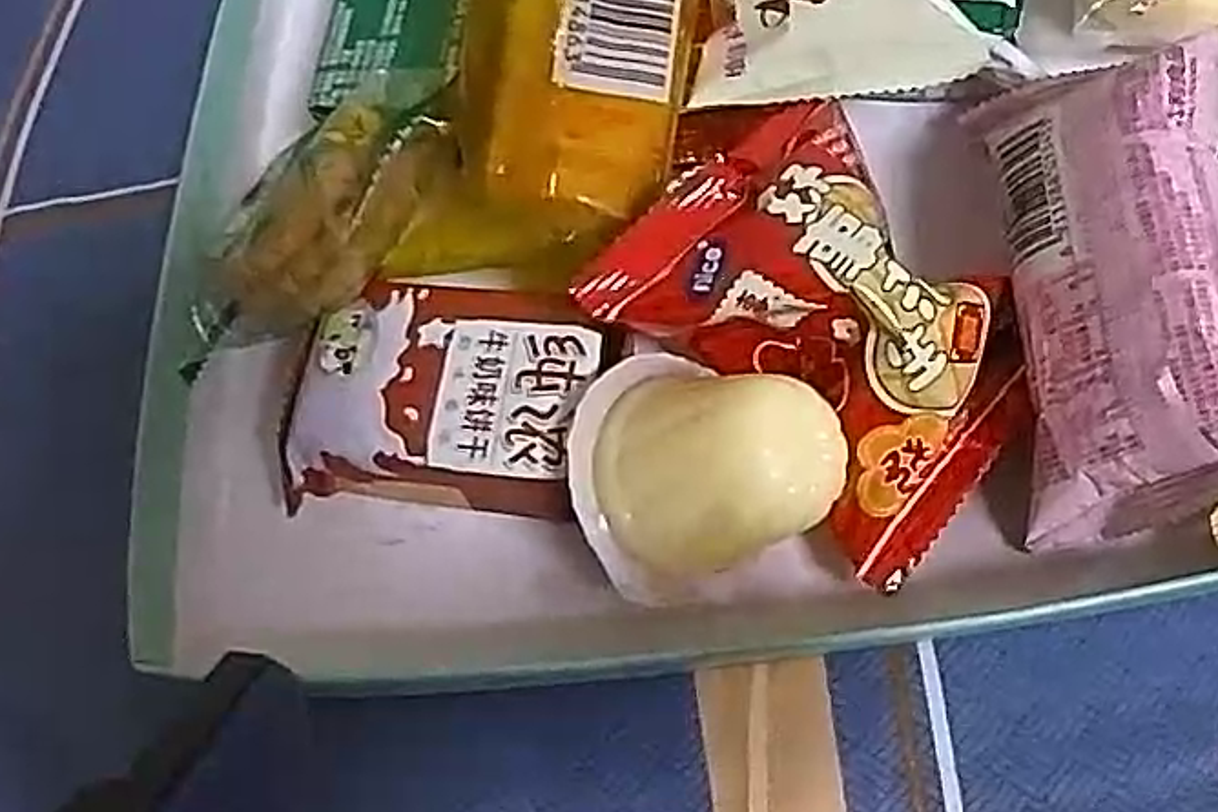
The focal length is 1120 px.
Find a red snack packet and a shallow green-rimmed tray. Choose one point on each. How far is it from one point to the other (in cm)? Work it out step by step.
Red snack packet: pixel (759, 261), depth ≈ 20.1 cm
Shallow green-rimmed tray: pixel (363, 592), depth ≈ 22.0 cm
Gap in the image plane ≈ 10.6 cm
Depth gap = 22.0 - 20.1 = 1.9 cm
Total distance = √(gap in the image plane² + depth gap²) = √(10.6² + 1.9²) = 10.8 cm
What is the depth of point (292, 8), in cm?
29.4
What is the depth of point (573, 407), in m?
0.212
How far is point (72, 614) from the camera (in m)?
0.216
